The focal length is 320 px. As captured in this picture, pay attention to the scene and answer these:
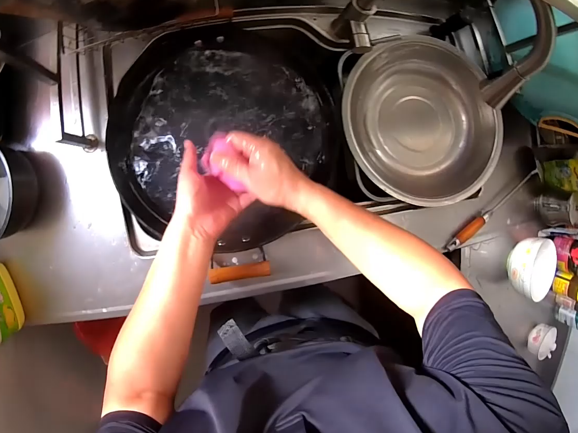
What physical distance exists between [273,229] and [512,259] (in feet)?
1.907

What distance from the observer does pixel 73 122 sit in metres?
0.409

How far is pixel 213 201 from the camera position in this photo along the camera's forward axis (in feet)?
1.427

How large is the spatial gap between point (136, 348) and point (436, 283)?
365 millimetres

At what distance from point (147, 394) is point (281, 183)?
0.299 metres

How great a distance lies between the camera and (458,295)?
0.327m

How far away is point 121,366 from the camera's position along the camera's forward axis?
0.301m

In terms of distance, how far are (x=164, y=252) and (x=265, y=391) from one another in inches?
8.45

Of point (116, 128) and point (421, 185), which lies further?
point (421, 185)

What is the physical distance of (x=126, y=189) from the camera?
0.482 metres

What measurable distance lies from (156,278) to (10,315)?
35.9 centimetres

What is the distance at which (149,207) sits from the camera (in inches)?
19.75

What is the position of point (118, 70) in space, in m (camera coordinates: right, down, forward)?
(-0.298, -0.272, 0.473)

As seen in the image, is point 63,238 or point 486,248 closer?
point 63,238

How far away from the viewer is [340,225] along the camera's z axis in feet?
1.322

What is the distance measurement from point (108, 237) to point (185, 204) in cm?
20.0

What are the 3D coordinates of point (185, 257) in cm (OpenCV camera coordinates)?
(-12.9, 5.1, 38.5)

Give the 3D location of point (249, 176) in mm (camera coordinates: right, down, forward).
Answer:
(-49, -49, 391)

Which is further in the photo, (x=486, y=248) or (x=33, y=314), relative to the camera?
(x=486, y=248)

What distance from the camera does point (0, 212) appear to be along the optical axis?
41.0 cm

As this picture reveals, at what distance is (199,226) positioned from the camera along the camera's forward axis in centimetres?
40.9
